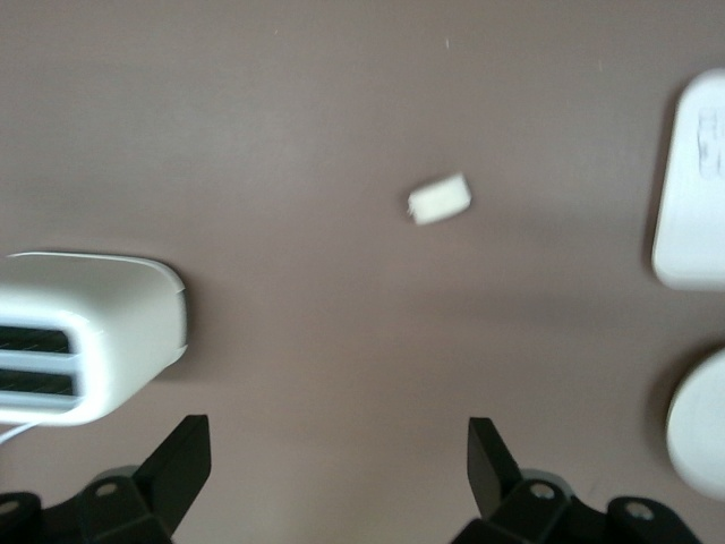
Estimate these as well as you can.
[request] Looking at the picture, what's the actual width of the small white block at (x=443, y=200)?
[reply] I'd estimate 38 millimeters.
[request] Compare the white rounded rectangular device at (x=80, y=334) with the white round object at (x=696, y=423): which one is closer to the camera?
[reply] The white rounded rectangular device, it seems.
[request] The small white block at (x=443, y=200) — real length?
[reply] 66 millimeters or so.
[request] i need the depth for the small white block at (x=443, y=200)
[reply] Maybe 467 millimeters.
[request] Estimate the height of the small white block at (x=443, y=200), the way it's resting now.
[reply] It stands 29 millimeters high.
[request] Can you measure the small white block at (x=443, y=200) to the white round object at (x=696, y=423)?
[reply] About 421 millimeters, straight-line.
